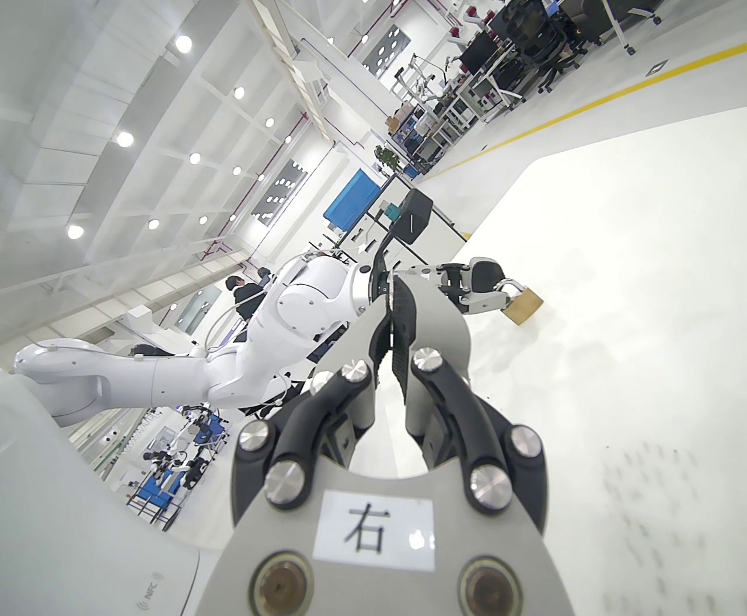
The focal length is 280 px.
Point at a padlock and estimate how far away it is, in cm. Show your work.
Pixel: (522, 304)
Endpoints: (503, 312), (526, 287)
Size in pixels = √((526 − 503)² + (312 − 287)²) = 34 px
Actual size ≈ 4.1 cm
Depth = focal length × actual size ÷ size in pixels = 280 × 4.1 ÷ 34 = 33.8 cm
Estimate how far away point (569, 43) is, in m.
3.281
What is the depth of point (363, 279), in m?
0.354
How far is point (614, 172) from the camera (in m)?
0.382
